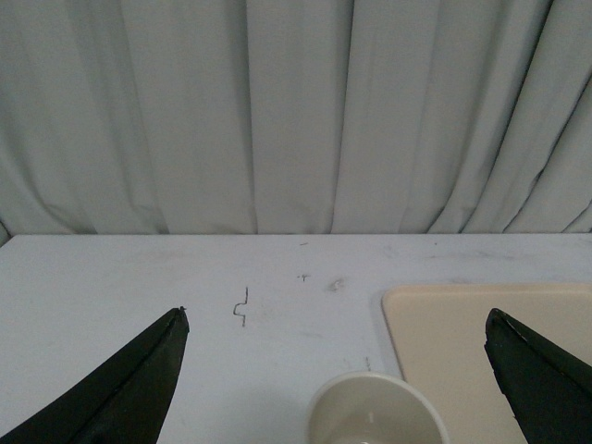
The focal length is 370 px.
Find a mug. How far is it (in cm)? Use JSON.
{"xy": [375, 412], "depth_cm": 30.3}
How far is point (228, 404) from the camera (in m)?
0.351
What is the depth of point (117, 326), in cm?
43.7
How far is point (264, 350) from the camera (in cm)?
40.6
